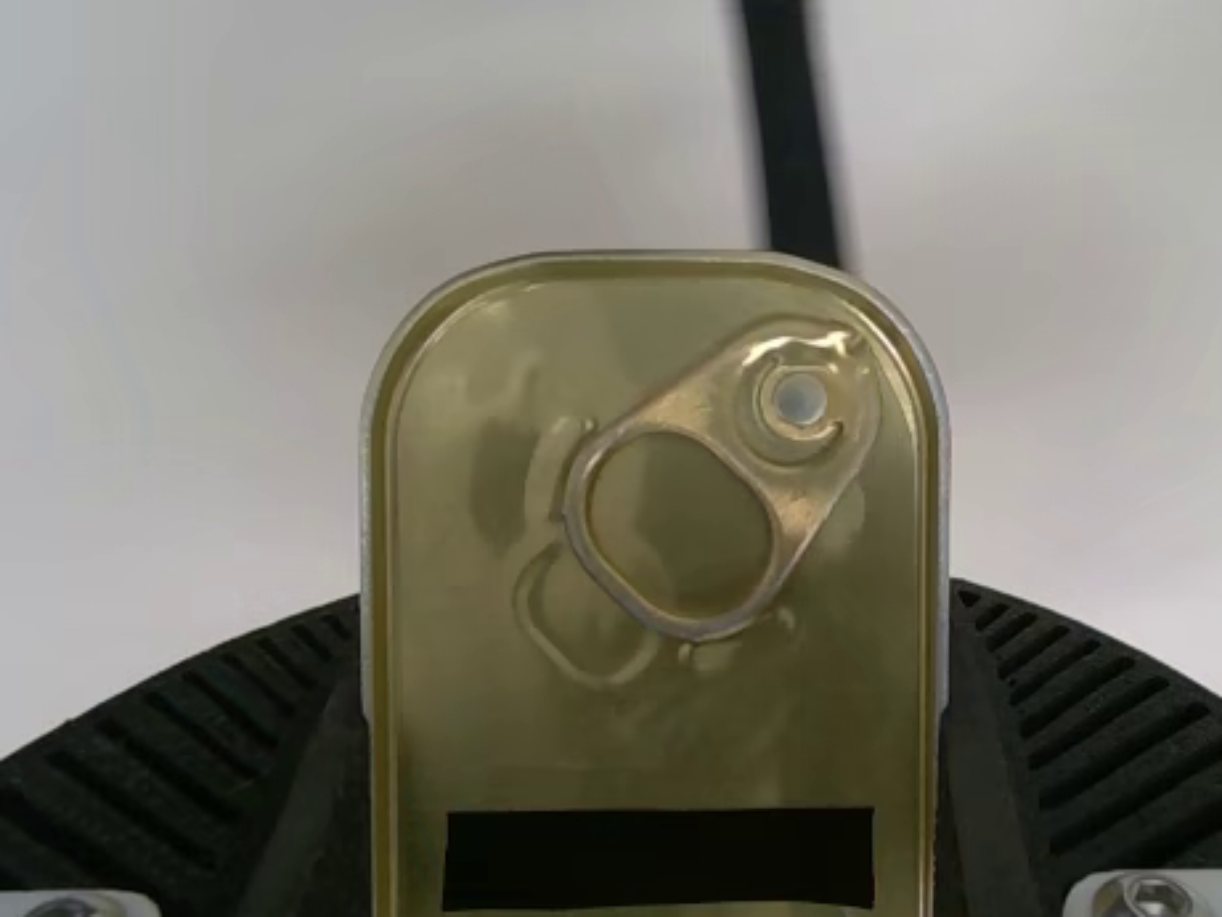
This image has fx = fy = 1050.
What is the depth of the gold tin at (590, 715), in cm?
9.6
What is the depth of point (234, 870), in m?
0.075
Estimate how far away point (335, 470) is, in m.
0.241
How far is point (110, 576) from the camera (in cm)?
24.3
